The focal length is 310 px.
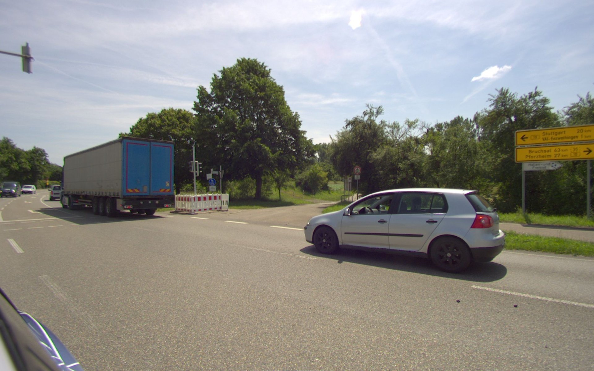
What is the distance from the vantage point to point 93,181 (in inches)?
721

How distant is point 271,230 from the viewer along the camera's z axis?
11.2 metres

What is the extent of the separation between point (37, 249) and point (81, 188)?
47.1 ft

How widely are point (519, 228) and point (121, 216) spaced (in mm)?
16673

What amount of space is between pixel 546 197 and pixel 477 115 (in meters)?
5.68

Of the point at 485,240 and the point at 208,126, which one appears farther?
the point at 208,126

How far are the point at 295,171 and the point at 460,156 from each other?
53.6ft

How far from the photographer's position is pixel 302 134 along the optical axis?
96.3 feet

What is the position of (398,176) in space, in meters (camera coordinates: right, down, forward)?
(7.43, -0.50, 21.57)

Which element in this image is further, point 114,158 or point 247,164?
point 247,164

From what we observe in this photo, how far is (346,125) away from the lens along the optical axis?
2408 cm

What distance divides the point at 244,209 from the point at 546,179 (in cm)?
1777

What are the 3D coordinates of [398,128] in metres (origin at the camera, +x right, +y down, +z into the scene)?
(7.22, -3.69, 21.09)

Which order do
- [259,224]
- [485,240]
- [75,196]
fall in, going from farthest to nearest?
[75,196]
[259,224]
[485,240]

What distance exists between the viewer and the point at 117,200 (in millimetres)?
15812

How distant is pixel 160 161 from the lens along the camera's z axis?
15275mm

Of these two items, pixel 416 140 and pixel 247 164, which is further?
pixel 247 164

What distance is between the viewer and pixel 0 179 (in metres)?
73.3

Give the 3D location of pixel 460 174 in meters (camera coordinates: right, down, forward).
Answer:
(8.67, -0.51, 15.97)

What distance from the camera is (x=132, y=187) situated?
1434cm

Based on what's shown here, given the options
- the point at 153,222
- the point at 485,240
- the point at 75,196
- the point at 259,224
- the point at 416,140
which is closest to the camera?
the point at 485,240

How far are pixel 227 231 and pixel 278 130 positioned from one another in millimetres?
24323

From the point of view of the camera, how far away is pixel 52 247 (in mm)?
8142
